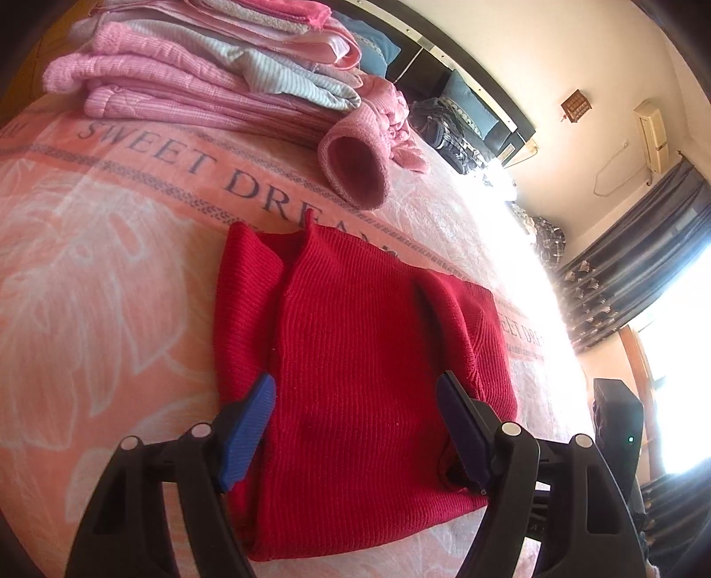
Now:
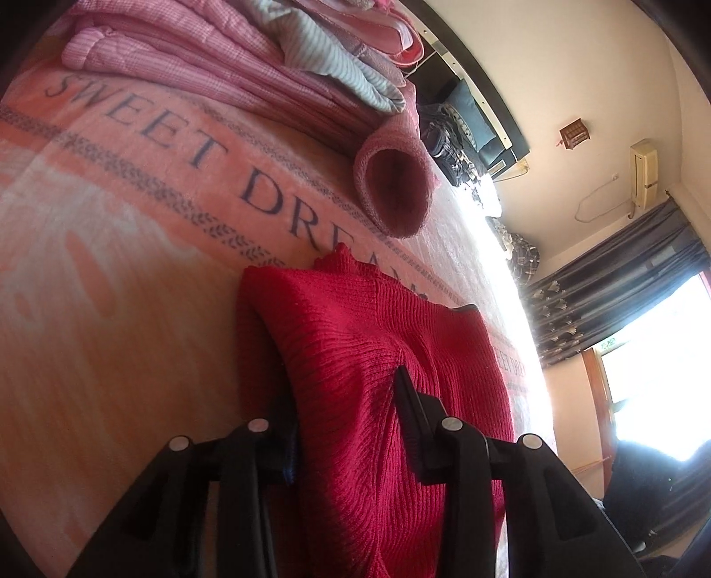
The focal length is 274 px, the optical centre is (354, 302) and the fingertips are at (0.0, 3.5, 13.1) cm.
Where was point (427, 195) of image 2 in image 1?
[381, 168]
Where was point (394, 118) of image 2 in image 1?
[352, 113]
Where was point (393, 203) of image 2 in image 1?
[359, 181]
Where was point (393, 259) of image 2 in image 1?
[363, 226]
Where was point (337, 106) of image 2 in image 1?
[302, 114]
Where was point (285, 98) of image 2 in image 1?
[259, 116]
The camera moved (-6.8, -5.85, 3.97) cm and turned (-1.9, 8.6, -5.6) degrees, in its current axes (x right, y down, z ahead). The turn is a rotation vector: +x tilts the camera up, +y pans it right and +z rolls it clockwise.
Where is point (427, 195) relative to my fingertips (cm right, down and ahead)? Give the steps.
In image 1: (381, 168)
Lens distortion: small
With the camera's turn undone = (381, 168) rotated by (1.9, -8.6, 5.6) degrees = (353, 159)
Shift in x = 353 - 427 = -74 px
Pixels from centre = 353 - 354 = -1 px
Depth = (focal length * move right - pixels from centre * move ahead) / shift = (274 * (-6.8) - (-1) * 3.97) / (-74) = (-1863.2 - (-3.97)) / (-74) = -1859.23 / (-74) = 25.1 cm
Right of the camera ~ 7.3 cm
Down from the camera ~ -10.6 cm
Offset = (right, down, depth) - fingertips = (7.3, -10.6, 25.1) - (0.0, 3.5, 13.1) = (7.3, -14.1, 12.0) cm
Would the fingertips close on that exact spot? no
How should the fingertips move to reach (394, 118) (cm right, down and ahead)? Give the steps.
In image 1: (352, 113)
Lens distortion: too large to triangulate
Estimated depth ~ 24.4 cm
Right of the camera ~ 4.3 cm
Down from the camera ~ -19.8 cm
Offset = (right, down, depth) - fingertips = (4.3, -19.8, 24.4) - (0.0, 3.5, 13.1) = (4.3, -23.3, 11.3) cm
Would the fingertips close on that exact spot? no
